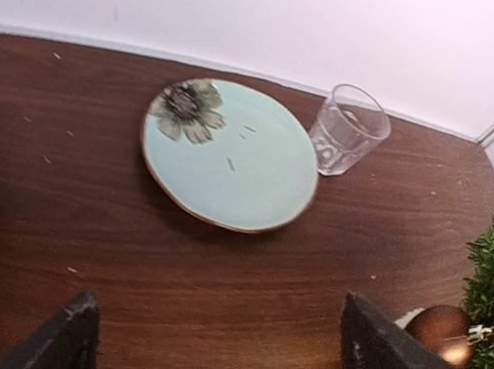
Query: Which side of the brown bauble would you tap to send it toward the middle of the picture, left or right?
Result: Right
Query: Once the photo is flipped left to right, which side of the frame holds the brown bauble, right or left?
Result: Left
